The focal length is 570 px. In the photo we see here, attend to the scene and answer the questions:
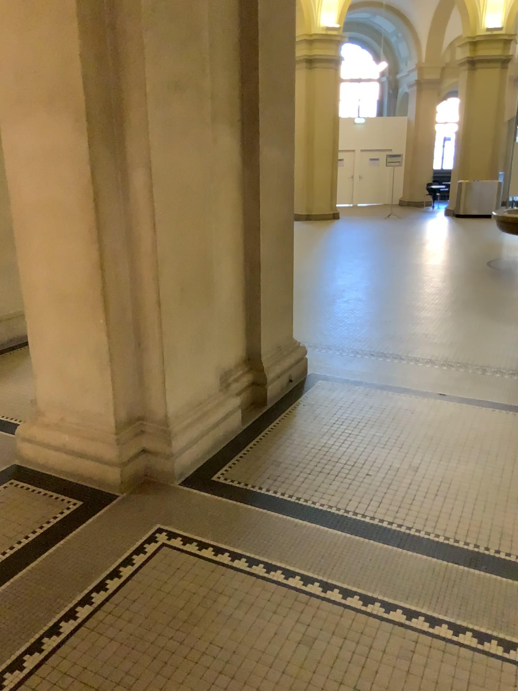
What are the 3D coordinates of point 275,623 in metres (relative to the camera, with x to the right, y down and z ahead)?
(0.06, 0.99, 1.99)

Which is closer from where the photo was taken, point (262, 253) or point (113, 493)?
point (113, 493)

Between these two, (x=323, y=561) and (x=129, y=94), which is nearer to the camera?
(x=323, y=561)

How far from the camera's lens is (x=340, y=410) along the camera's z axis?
370cm

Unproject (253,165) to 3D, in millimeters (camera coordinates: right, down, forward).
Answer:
(-27, -1072, 3537)

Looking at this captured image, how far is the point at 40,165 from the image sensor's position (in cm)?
261

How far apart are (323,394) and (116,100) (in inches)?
91.0

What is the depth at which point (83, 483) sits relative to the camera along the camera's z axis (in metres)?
2.88

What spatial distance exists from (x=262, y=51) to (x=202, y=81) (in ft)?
2.21

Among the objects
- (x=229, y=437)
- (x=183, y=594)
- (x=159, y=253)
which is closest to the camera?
(x=183, y=594)

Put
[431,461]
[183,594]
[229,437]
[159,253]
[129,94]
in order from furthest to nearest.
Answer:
1. [229,437]
2. [431,461]
3. [159,253]
4. [129,94]
5. [183,594]

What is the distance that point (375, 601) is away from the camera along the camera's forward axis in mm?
2080

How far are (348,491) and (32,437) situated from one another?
1.67 metres

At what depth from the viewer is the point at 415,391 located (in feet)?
13.1

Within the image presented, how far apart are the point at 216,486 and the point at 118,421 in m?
0.58

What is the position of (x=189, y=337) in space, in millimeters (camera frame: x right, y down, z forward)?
(-367, -3, 3035)

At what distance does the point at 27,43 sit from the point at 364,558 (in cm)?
257

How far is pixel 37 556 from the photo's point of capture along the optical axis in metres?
2.33

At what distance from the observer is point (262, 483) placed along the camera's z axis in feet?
9.39

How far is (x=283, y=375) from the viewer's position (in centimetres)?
392

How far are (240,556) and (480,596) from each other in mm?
918

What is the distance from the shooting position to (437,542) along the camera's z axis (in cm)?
239

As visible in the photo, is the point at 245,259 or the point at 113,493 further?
the point at 245,259
